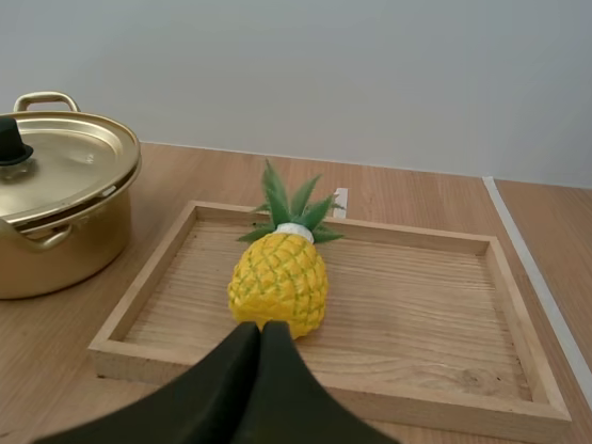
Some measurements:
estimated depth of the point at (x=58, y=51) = 45.7 cm
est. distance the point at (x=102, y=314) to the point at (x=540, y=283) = 33.1 cm
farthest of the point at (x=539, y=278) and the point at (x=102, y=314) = The point at (x=539, y=278)
